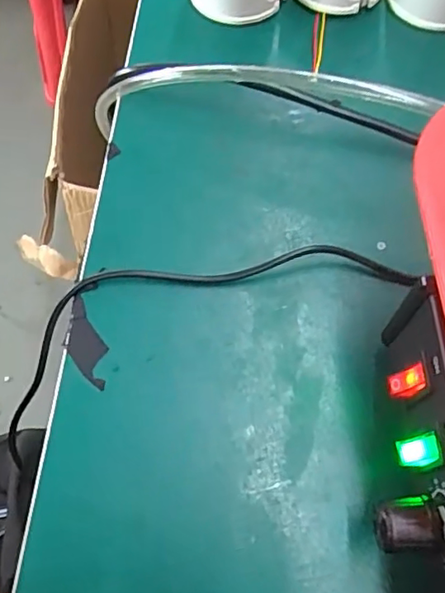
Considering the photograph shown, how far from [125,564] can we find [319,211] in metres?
0.169

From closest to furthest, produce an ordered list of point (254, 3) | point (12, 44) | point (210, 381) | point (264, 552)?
point (264, 552) < point (210, 381) < point (254, 3) < point (12, 44)

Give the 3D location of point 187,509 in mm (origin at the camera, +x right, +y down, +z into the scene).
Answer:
(-13, 79, 224)

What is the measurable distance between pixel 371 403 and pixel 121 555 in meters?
0.110

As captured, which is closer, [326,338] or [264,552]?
[264,552]

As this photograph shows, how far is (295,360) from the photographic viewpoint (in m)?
0.246

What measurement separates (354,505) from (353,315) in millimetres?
76

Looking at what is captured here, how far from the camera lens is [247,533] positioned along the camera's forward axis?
22.0 cm

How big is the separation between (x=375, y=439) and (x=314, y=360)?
0.127 feet

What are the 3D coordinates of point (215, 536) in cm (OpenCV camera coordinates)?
(-0.3, 8.8, 22.0)

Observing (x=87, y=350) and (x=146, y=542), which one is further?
(x=87, y=350)

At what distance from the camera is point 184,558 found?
0.217m

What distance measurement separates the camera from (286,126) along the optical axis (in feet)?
0.958

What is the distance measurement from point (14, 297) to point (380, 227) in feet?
2.910

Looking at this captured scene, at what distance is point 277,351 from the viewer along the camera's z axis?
0.811ft

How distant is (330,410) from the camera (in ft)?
0.779

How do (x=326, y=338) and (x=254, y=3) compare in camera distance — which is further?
(x=254, y=3)

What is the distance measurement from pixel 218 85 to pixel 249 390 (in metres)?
0.150

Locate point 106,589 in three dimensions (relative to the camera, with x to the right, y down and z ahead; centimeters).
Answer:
(-4.1, 10.3, 21.2)

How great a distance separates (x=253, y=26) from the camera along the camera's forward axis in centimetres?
32.0

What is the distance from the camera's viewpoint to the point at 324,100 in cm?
26.9

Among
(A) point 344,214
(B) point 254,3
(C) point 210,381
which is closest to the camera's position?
(C) point 210,381

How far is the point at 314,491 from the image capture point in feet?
0.740
